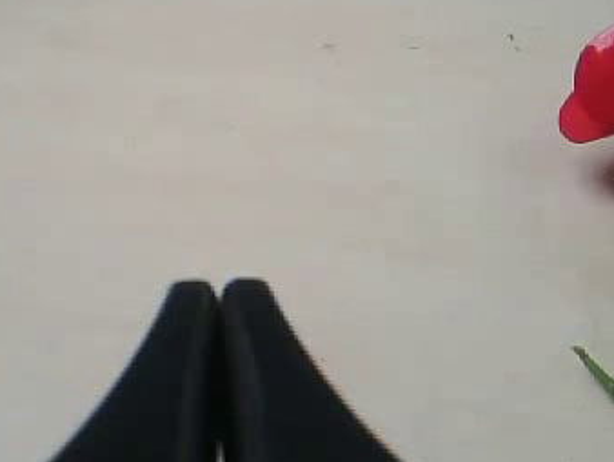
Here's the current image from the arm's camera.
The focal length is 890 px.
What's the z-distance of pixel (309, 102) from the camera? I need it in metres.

Maybe 0.457 metres.

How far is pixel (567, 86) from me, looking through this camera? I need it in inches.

19.2 inches.

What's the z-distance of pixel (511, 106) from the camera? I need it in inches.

Estimated at 18.5 inches.

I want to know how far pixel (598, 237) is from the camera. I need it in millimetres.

Its depth is about 399 millimetres.

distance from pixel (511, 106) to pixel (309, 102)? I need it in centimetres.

Approximately 10.4 centimetres.

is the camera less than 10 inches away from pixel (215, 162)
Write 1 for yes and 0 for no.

0

